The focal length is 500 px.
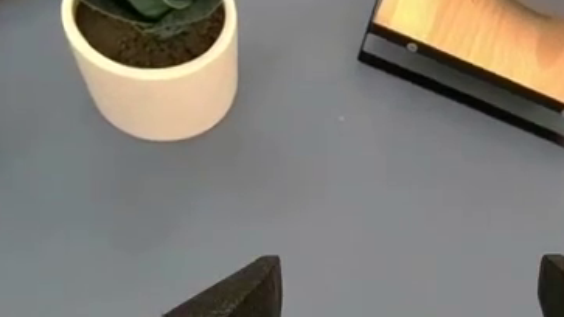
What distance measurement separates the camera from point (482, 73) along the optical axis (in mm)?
353

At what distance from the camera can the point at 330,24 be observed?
0.404 metres

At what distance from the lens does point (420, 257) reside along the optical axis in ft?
1.071

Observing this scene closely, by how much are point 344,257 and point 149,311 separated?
120 mm

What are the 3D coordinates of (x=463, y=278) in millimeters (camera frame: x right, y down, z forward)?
(123, 82, 323)

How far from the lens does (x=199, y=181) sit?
1.101 feet

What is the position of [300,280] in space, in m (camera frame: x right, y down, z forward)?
(0.012, 0.076, 0.313)

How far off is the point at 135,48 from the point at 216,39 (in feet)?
0.147

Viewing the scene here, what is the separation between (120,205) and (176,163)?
42 millimetres

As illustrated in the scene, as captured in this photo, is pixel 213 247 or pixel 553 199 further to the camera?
pixel 553 199

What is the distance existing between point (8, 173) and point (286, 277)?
176mm

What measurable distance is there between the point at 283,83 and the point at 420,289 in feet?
0.577

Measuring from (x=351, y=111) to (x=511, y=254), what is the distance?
15.5 cm

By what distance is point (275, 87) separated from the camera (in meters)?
0.373

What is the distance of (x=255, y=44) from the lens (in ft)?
1.271

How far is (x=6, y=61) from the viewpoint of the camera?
35.9 cm

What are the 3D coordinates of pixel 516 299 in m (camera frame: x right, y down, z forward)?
(0.161, 0.097, 0.320)

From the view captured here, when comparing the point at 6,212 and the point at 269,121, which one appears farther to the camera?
the point at 269,121

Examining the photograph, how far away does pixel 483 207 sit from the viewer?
348mm

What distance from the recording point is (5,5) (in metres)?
0.378
